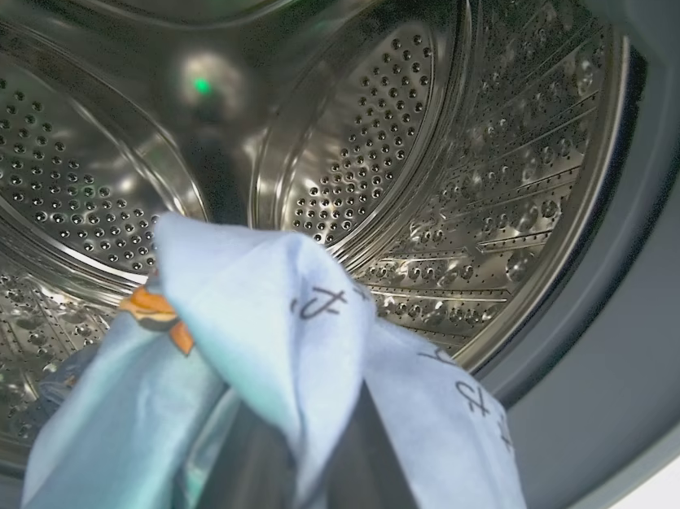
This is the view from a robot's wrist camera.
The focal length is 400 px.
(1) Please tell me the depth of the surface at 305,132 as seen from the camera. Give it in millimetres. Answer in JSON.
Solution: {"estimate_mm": 375}
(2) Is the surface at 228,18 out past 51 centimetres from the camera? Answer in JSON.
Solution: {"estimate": false}
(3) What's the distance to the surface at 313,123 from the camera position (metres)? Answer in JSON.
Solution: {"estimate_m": 0.372}
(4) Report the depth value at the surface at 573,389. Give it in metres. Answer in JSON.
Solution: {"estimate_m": 0.180}
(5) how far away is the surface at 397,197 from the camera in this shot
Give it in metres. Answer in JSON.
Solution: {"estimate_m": 0.441}
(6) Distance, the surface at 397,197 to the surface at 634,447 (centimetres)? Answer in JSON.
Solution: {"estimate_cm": 32.3}
